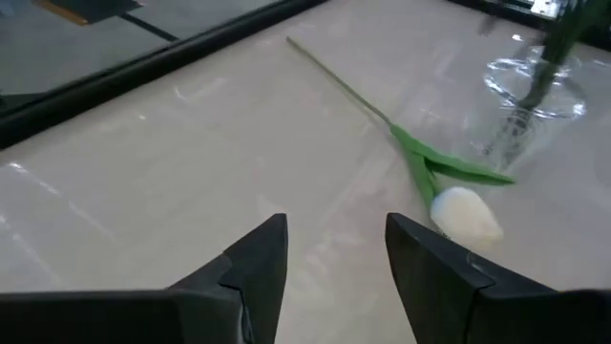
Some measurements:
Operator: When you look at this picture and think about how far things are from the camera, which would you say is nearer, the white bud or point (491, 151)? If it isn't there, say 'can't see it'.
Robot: the white bud
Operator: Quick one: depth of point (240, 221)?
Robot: about 21.7cm
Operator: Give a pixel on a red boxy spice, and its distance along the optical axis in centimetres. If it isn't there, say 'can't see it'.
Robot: can't see it
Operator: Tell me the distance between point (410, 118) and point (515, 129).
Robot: about 10.9cm
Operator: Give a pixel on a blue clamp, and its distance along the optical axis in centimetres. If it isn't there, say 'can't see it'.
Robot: can't see it
